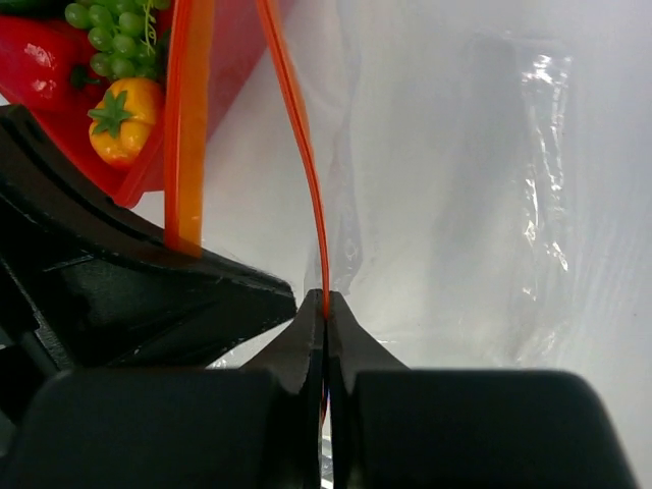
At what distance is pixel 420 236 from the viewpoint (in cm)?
31.9

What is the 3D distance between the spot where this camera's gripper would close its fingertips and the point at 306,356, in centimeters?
6.2

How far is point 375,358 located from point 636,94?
0.286 meters

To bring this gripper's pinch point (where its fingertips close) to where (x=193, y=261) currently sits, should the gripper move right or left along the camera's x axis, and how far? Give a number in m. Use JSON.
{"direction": "left", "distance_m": 0.047}

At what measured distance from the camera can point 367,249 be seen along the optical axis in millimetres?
335

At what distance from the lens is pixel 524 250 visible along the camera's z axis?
29.3 cm

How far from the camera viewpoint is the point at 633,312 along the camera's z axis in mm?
274

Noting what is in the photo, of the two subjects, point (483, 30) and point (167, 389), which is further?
point (483, 30)

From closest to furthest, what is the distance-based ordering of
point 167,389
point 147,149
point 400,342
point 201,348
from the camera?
point 167,389, point 201,348, point 147,149, point 400,342

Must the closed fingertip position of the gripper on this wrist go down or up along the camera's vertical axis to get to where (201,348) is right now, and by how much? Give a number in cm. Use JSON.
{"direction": "down", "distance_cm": 2.0}

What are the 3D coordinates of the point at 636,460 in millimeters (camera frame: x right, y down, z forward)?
(220, 152, 284)

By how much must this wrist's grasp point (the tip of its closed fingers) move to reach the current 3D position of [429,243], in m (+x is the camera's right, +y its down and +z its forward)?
(0.081, -0.023, 0.168)

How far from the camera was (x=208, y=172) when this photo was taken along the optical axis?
0.381 meters

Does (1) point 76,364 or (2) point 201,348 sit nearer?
(1) point 76,364

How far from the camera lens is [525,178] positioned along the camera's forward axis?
0.287 metres

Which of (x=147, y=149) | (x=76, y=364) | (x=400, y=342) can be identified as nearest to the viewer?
(x=76, y=364)

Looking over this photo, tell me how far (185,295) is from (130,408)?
11.4 centimetres

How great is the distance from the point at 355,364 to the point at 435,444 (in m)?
0.053

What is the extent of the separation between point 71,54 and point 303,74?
19.2 cm

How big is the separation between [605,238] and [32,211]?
31.9 centimetres

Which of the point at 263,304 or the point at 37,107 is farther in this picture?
the point at 37,107

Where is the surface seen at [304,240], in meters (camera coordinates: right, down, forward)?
(-0.023, -0.007, 0.355)

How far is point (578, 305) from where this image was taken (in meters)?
0.285

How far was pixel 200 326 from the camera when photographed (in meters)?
0.150

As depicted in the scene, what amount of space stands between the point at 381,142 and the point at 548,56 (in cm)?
12.9

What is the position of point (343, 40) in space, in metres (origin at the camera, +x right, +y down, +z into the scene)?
(0.011, -0.169, 0.321)

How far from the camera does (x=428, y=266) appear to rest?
12.57 inches
